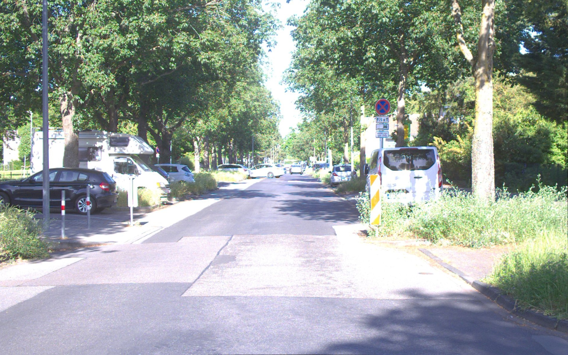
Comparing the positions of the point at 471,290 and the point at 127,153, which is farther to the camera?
the point at 127,153

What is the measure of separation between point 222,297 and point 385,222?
9119 mm

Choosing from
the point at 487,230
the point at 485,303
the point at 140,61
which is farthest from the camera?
the point at 140,61

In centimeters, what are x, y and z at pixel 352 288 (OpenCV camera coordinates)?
(89, 143, 1273)

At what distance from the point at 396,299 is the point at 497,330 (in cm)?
227

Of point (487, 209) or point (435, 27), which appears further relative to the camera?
point (435, 27)

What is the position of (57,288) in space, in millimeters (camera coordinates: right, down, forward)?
(-2871, 1451, 12934)

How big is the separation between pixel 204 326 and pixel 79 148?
27181mm

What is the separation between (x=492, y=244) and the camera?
1802 centimetres

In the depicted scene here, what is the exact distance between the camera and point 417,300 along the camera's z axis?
464 inches

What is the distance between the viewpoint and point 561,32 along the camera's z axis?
27246mm

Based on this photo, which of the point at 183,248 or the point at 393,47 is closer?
the point at 183,248

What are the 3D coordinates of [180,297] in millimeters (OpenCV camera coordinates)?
(-1172, 1418, 11733)

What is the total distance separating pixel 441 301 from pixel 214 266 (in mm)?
4997

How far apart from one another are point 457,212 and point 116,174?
15778mm

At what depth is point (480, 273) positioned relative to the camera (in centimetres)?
1441

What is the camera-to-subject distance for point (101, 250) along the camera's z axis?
19.0 m

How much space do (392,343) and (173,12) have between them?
88.6ft

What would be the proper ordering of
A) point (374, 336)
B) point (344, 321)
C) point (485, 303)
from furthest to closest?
point (485, 303) → point (344, 321) → point (374, 336)

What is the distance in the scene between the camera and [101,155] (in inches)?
1552

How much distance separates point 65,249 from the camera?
64.0 feet

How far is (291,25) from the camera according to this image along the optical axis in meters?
34.9

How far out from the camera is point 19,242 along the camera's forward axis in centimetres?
1725
